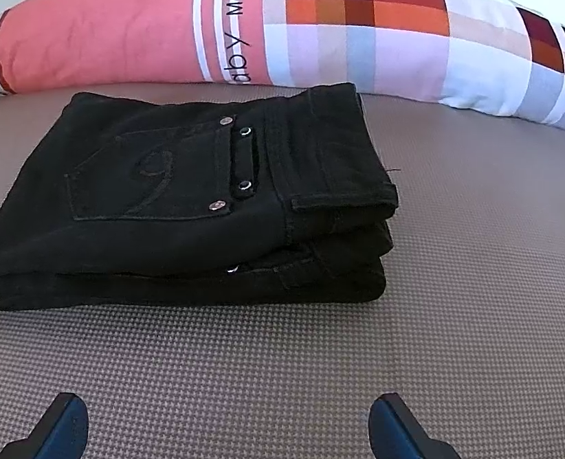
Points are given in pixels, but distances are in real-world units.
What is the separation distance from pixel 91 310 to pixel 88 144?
0.152 meters

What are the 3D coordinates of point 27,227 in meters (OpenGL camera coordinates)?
(-0.164, 0.005, -0.240)

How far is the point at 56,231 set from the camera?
0.235m

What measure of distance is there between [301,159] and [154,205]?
0.310 ft

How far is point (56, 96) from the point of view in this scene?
0.465 m

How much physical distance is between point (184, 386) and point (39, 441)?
123mm

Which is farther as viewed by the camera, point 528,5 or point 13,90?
point 13,90

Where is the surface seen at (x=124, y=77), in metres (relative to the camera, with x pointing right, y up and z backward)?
(-0.184, 0.190, -0.468)

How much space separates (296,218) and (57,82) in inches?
17.14

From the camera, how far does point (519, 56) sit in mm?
391

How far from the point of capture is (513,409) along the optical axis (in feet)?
0.616

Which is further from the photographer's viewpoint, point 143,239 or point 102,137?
point 102,137

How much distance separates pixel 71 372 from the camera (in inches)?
7.56

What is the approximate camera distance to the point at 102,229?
228 millimetres

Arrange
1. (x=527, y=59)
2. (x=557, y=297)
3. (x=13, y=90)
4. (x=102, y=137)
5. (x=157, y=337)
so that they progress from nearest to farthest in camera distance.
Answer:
(x=157, y=337) → (x=557, y=297) → (x=102, y=137) → (x=527, y=59) → (x=13, y=90)

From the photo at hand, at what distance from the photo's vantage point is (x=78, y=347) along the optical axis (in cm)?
20.4

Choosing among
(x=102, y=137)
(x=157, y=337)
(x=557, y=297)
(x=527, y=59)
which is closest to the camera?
(x=157, y=337)

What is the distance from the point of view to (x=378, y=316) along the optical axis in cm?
23.2

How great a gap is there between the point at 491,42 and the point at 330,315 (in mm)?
361

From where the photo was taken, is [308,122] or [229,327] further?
[308,122]

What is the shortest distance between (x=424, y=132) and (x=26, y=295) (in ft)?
1.235

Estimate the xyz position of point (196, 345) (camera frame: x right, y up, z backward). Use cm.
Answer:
(-4.4, -6.0, -21.1)

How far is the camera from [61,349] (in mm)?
202
